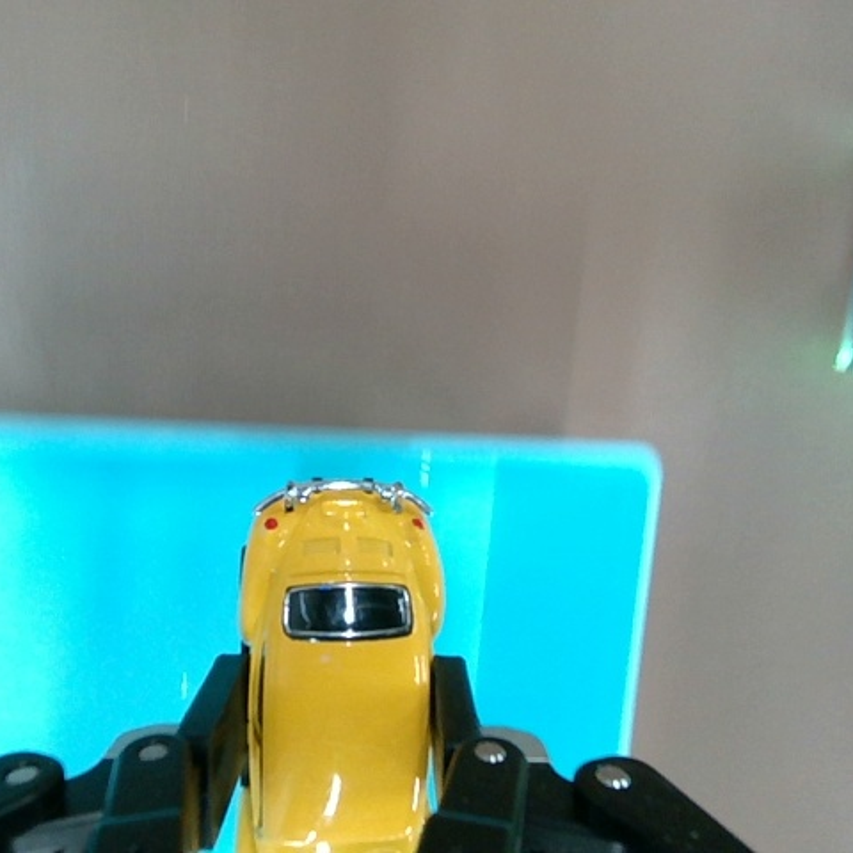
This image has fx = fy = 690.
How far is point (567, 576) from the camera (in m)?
0.281
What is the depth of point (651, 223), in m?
0.359
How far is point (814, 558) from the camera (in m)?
0.437
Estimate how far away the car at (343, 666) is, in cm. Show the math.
Actual size: about 3.8 cm
Edges: (249, 665), (430, 667)
Size in pixels = sqrt((430 - 249)^2 + (667 - 665)^2) = 181 px
Depth = focal length * actual size / size in pixels = 690 * 3.8 / 181 = 14.5 cm
